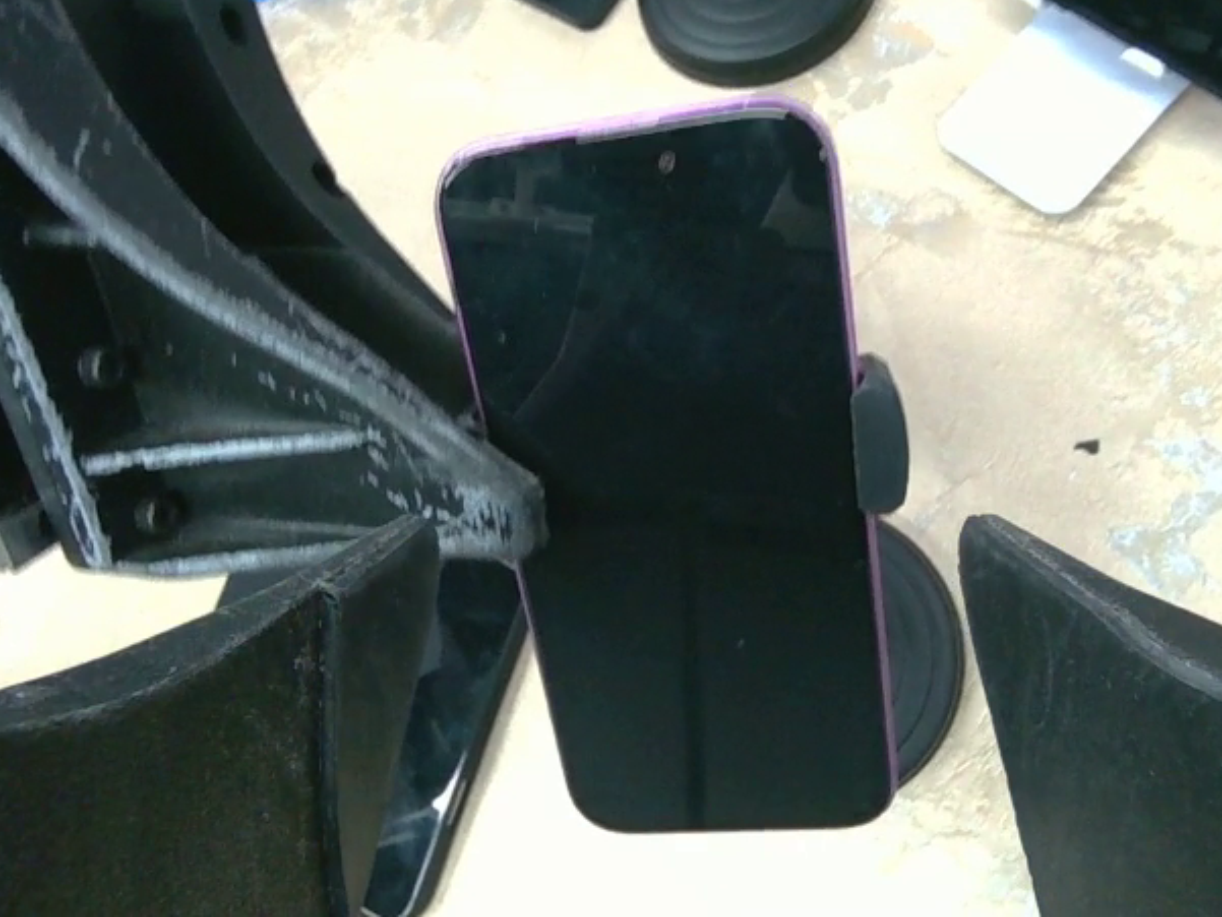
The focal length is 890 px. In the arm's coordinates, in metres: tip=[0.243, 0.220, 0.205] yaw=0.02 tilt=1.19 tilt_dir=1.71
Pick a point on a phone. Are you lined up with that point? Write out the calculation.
Phone: at (639, 230)
Going straight down, the gripper lands at: (723, 548)
Offset right in the image ≈ -0.006 m
Offset up in the image ≈ 0.049 m
Image right, in the arm's axes = (cos(yaw), sin(yaw)) = (cos(0.02), sin(0.02)) = (1.000, 0.020)
Image up, in the arm's axes = (-sin(yaw), cos(yaw)) = (-0.020, 1.000)
Move = offset right × image right + offset up × image up = -0.006 × (1.000, 0.020) + 0.049 × (-0.020, 1.000) = (-0.007, 0.049) m
New position = tip + move = (0.243, 0.220) + (-0.007, 0.049) = (0.236, 0.269) m
Length of the move = √((-0.007)² + 0.049²) = 0.049 m
Lined up (within 0.02 m)? 0.049 ≥ 0.02, so no
